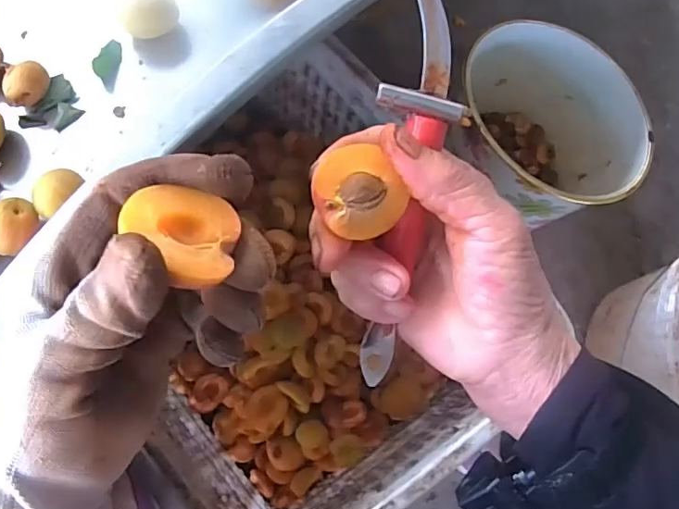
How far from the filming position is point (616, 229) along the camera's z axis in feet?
2.607

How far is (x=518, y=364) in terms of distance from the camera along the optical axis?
0.241 metres

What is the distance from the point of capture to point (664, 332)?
54.0 cm

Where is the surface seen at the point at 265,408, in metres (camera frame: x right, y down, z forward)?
(-0.081, 0.169, 0.611)

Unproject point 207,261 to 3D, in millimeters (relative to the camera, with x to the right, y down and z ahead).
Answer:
(-42, 2, 180)

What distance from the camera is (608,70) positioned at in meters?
0.589

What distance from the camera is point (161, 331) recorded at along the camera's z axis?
0.219m

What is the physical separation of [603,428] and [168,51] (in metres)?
0.356

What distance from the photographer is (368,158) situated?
22.2 cm

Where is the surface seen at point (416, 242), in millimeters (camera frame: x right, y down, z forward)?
(34, -6, 253)

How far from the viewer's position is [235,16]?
1.274 feet

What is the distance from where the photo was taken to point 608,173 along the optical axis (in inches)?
25.44

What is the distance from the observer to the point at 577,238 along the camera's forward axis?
773 millimetres
